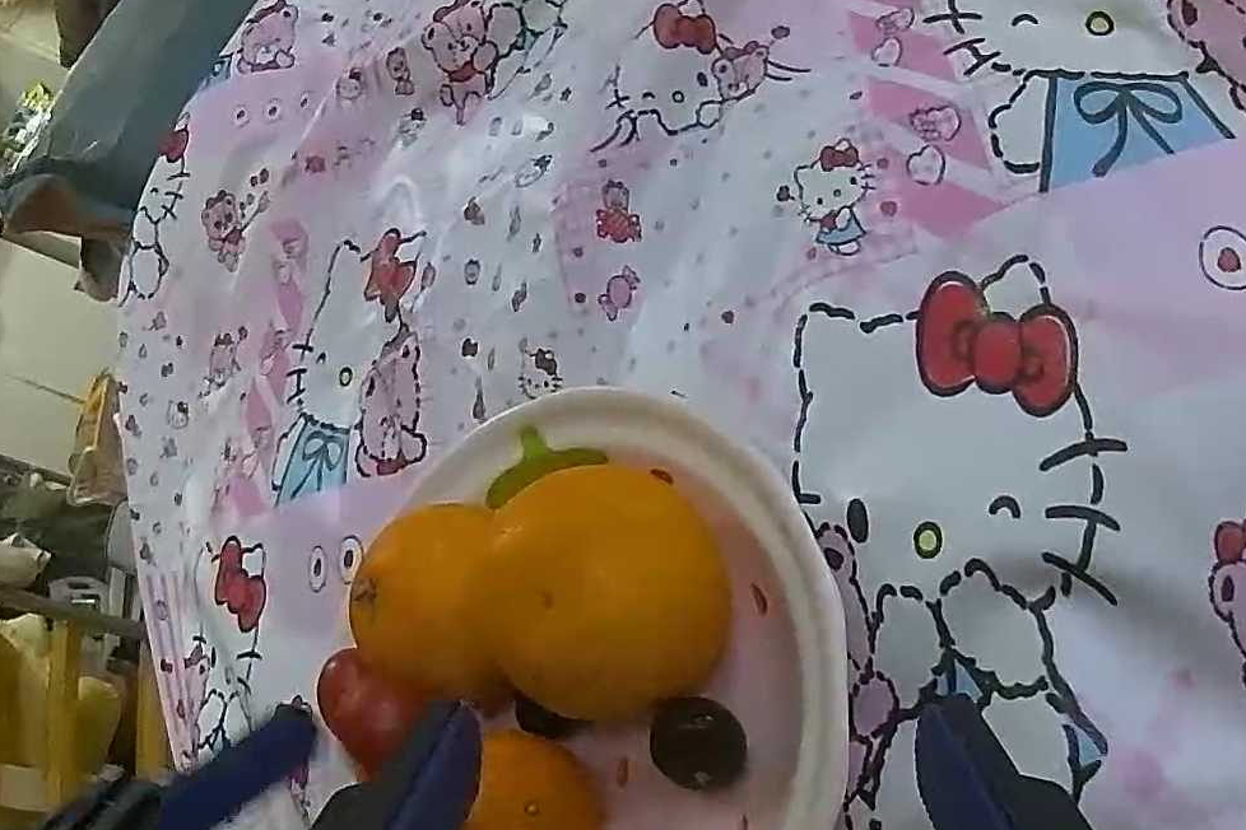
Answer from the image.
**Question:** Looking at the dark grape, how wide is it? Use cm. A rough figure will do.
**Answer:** Around 2cm across.

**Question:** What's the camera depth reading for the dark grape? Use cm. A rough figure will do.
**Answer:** About 18cm.

